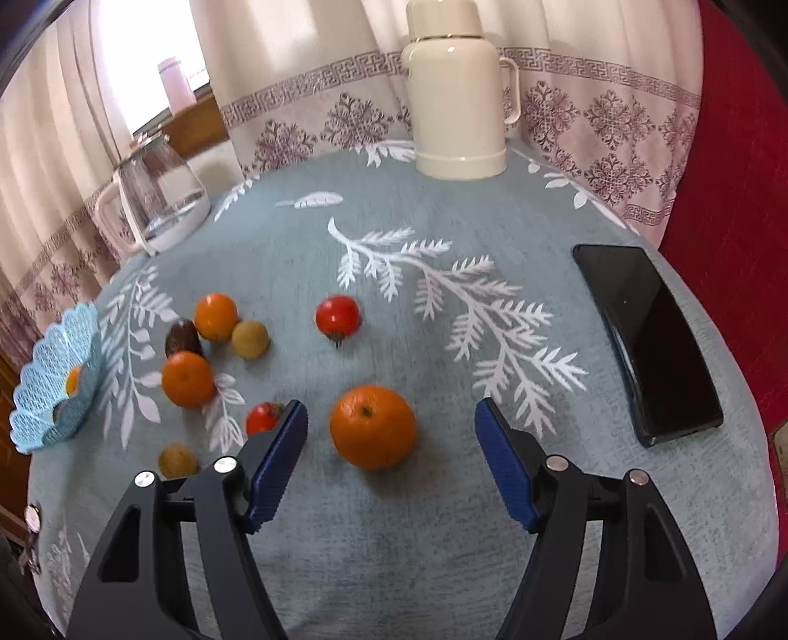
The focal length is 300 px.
How wide do my fingers need to spread to hold the orange near 373,425? Answer in inches. Answer in JSON. -> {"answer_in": 1.5}
